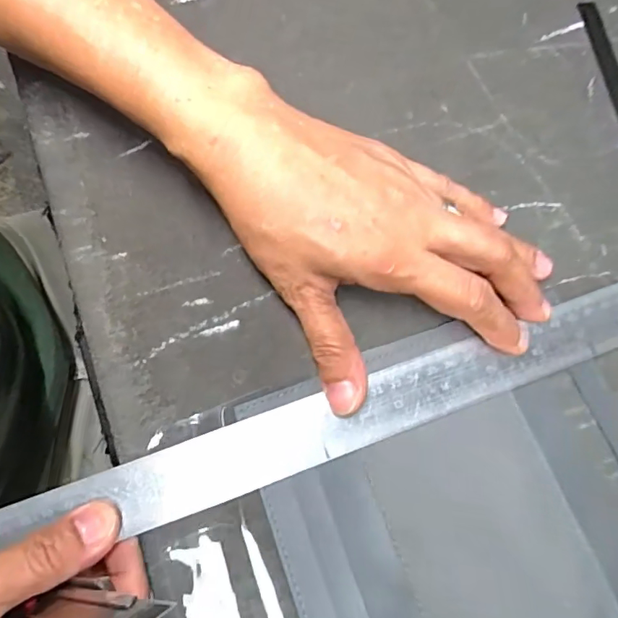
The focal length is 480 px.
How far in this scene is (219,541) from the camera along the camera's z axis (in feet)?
0.72

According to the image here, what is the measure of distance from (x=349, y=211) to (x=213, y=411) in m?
0.11

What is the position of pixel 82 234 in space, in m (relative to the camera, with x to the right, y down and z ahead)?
(-0.121, -0.040, 0.246)

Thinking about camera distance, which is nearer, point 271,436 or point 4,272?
point 271,436

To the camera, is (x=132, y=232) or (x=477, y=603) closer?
(x=477, y=603)

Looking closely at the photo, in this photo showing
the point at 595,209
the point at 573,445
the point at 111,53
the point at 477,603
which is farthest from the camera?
the point at 595,209

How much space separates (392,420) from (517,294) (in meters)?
0.09

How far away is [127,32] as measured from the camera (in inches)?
7.65

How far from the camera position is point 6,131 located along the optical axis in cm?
117.0

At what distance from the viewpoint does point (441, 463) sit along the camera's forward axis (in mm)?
232

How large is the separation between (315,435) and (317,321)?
0.177ft

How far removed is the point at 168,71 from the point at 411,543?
0.23 m

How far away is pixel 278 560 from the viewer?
0.22 metres

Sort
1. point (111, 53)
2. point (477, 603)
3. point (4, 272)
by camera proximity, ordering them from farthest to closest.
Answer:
point (4, 272) → point (477, 603) → point (111, 53)

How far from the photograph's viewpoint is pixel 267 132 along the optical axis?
0.20 metres

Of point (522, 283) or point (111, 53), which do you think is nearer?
point (111, 53)

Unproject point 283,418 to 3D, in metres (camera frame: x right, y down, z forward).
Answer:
(-0.013, 0.051, 0.233)

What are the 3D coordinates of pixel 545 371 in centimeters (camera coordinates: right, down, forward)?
(11.7, 3.0, 25.1)

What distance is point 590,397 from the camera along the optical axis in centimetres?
25.2

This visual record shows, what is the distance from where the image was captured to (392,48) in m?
0.29

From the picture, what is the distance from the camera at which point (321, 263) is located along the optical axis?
21.0cm

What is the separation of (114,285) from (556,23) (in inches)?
12.77

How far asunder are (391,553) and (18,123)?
1.37 m
